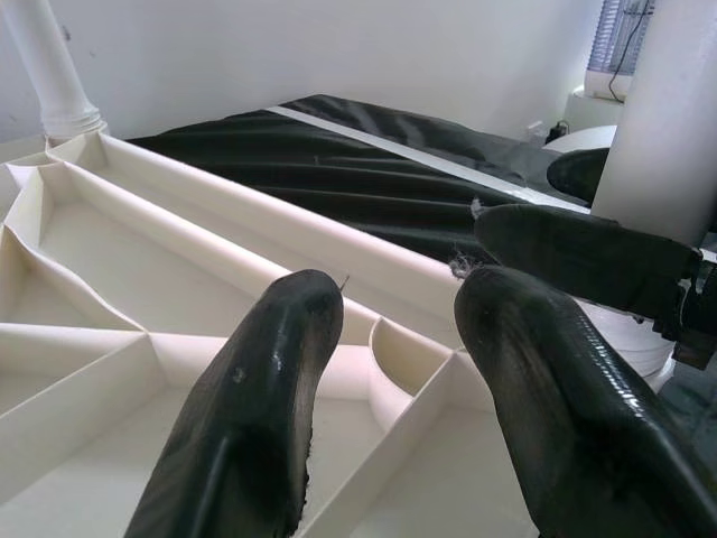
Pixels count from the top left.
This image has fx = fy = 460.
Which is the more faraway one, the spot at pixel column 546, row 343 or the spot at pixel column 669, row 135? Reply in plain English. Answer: The spot at pixel column 669, row 135, by depth.
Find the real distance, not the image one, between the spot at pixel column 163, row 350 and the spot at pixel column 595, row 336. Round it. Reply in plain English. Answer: Approximately 0.19m.
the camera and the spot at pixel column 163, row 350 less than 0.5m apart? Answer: Yes.
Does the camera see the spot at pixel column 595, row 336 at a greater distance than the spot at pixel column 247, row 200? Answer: No.
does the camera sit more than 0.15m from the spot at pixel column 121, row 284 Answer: Yes.
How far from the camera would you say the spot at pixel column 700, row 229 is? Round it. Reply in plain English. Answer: Around 0.17m.
